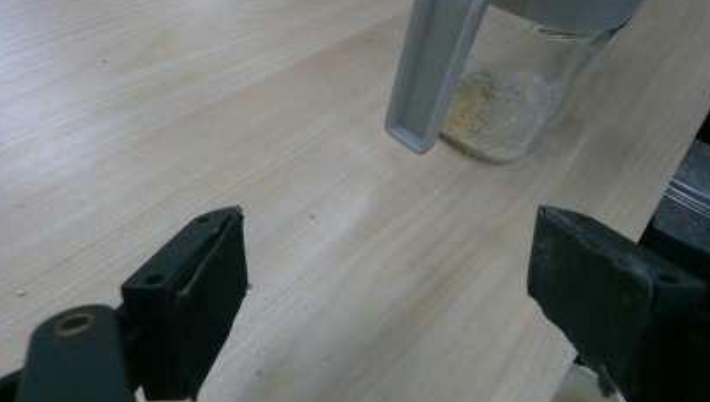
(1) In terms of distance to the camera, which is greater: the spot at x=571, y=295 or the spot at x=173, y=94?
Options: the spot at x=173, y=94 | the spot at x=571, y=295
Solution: the spot at x=173, y=94
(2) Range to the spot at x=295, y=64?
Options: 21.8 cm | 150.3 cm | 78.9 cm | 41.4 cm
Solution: 21.8 cm
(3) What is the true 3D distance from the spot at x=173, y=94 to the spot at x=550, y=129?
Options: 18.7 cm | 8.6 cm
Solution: 18.7 cm
